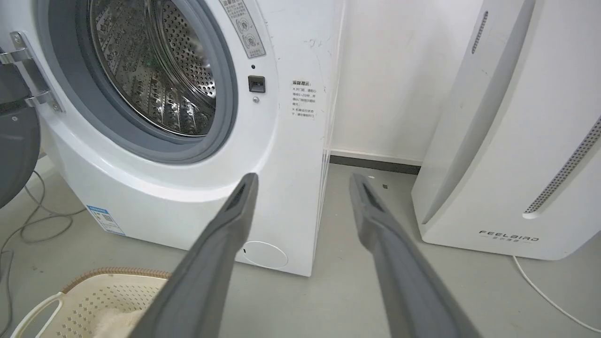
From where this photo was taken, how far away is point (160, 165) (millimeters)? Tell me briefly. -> Maybe 458 mm.
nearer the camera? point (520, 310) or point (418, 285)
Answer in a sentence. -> Point (418, 285) is closer to the camera.
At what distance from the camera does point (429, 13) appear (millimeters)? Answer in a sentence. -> Its depth is about 629 mm.
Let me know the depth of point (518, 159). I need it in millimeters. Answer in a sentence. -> Its depth is about 438 mm.
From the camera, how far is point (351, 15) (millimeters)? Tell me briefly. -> Around 663 mm.
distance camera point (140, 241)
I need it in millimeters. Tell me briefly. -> Roughly 663 mm from the viewpoint.
